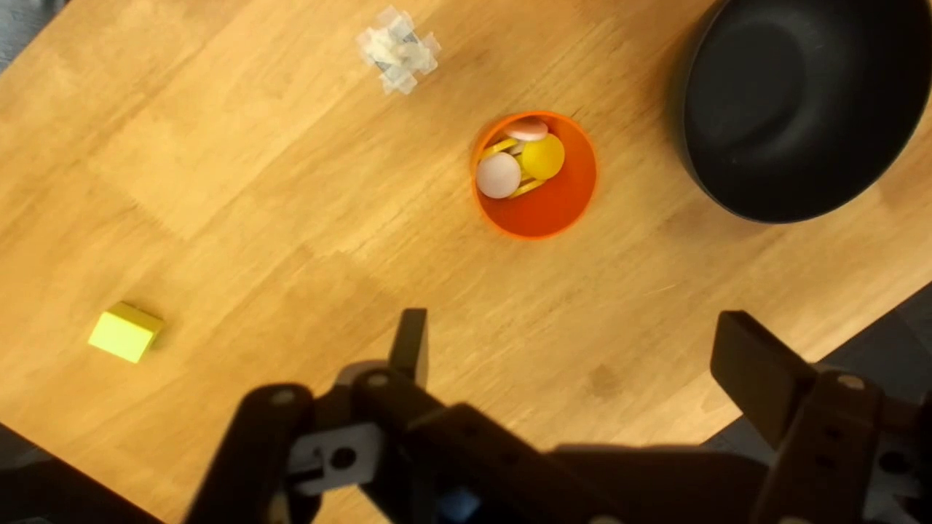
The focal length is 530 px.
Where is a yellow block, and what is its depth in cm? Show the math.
Position in the image: (127, 328)
Opposite edges: (115, 354), (136, 309)
Size in pixels = sqrt((136 - 115)^2 + (354 - 309)^2) = 50 px
Real size ≈ 3.4 cm
Distance = focal length * real size / size in pixels = 530 * 3.4 / 50 = 36.0 cm
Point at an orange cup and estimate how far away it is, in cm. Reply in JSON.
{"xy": [535, 215], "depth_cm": 34.7}
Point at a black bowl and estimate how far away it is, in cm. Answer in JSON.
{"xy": [810, 77], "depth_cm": 38.8}
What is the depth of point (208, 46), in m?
0.344
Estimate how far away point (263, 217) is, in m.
0.390
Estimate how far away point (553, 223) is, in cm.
33.6
